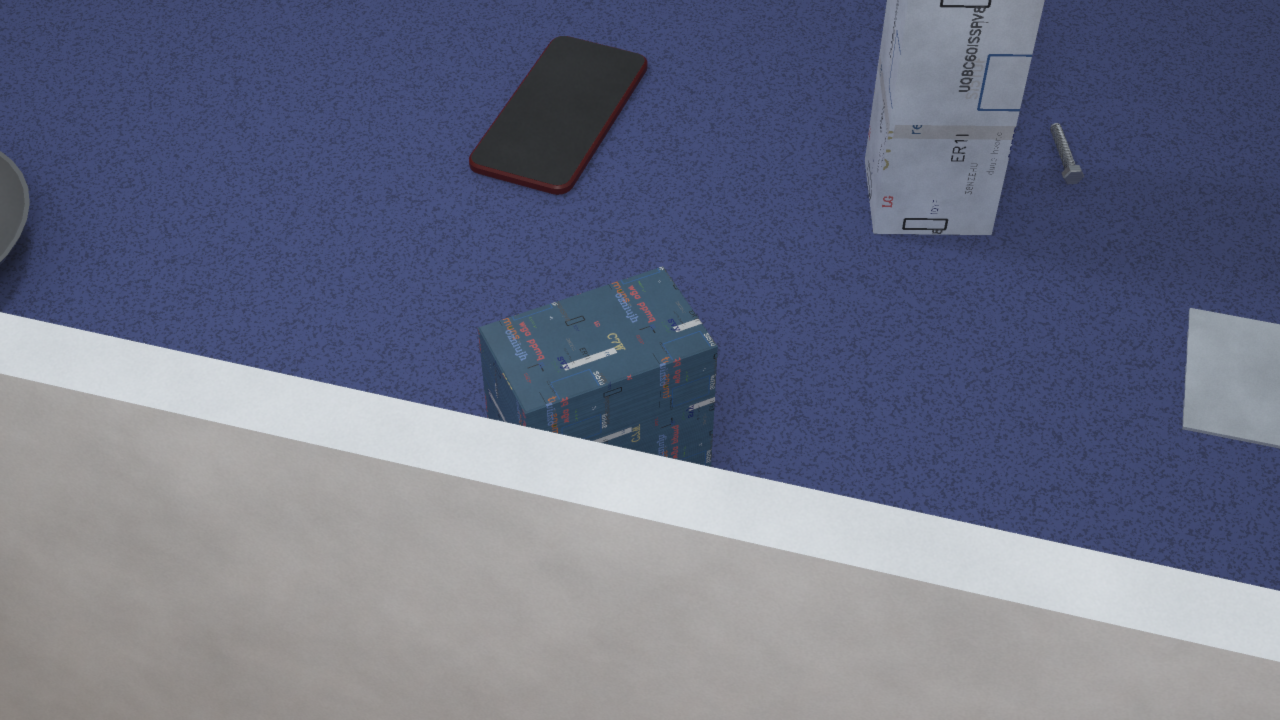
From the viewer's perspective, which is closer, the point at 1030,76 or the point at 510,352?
the point at 510,352

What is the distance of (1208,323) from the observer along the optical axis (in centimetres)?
99.2

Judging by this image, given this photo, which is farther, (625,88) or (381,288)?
(625,88)

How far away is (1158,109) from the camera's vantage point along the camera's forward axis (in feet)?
3.719

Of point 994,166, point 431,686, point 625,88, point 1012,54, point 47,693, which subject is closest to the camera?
point 431,686

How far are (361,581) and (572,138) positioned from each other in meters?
0.679

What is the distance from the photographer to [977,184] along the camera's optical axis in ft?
3.327

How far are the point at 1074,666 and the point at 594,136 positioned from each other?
75.6cm

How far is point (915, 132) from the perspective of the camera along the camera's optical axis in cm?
98.4

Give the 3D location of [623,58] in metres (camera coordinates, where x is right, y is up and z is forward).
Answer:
(-0.012, 0.217, 1.158)

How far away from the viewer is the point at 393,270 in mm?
1025

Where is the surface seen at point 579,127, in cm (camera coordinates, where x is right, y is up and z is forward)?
(-4.2, 16.0, 110.6)

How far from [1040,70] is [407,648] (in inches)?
32.61

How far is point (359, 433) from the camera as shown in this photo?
414 millimetres

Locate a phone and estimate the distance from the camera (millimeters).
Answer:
(559, 115), 1115 millimeters

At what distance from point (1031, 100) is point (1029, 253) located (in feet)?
0.516

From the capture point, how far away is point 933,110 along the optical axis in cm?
97.1

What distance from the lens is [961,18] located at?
0.921m
